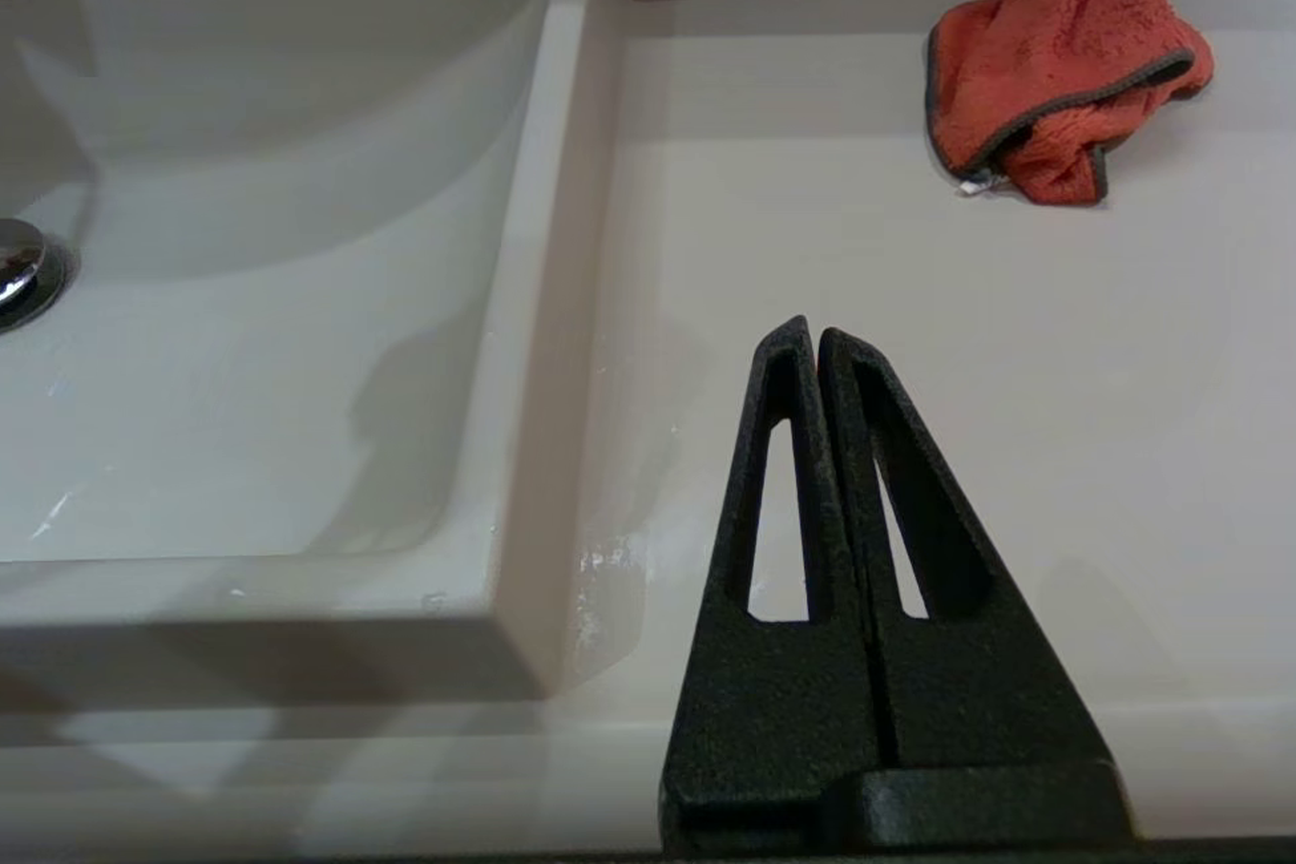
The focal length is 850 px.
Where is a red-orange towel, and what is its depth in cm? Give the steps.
Position in the image: (1060, 57)
Endpoints: (942, 163), (1167, 4)
Size in pixels = √((1167 − 942)² + (163 − 4)²) = 276 px
Actual size ≈ 11.1 cm
Distance = focal length × actual size / size in pixels = 850 × 11.1 / 276 = 34.2 cm
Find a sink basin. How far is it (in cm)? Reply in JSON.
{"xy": [239, 467], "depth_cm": 31.4}
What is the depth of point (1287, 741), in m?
0.225
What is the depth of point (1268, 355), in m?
0.292
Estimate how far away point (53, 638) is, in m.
0.192
